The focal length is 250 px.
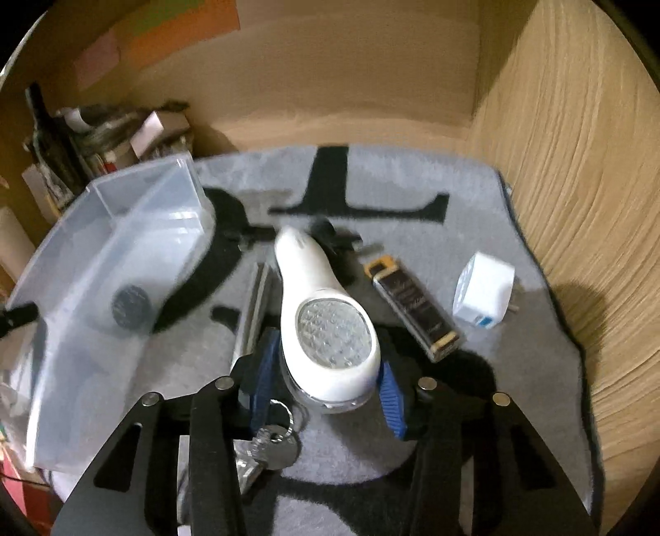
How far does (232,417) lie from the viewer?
6.6 centimetres

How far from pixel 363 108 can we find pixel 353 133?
44 mm

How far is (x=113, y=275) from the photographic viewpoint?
19.6cm

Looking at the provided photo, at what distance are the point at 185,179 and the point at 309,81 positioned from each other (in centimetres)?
22.3

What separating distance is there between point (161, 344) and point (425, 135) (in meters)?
0.404

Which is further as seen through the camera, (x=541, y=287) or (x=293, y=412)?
(x=541, y=287)

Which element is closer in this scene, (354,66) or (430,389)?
(430,389)

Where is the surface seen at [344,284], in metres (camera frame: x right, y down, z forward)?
(0.012, 0.007, 0.174)

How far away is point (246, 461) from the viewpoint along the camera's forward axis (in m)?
0.103

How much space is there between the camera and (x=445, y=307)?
0.517 ft

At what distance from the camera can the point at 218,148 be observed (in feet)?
1.177

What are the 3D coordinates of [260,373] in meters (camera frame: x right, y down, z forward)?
(-0.023, 0.035, 0.083)

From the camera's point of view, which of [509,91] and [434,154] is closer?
[509,91]

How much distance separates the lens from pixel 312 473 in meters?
0.101

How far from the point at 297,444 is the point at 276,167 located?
0.936 feet

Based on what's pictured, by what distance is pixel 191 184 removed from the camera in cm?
19.4

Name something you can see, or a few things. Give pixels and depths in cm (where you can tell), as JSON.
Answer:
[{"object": "silver bar", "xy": [254, 309], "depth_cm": 16.4}, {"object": "white LED torch", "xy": [305, 268], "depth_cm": 13.6}, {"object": "white charger cube", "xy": [483, 291], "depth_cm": 13.1}, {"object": "bin", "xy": [124, 231], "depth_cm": 23.7}, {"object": "wooden wall", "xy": [578, 206]}, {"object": "dark gold-ended box", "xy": [413, 309], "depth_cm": 15.0}]

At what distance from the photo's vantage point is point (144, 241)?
0.223m
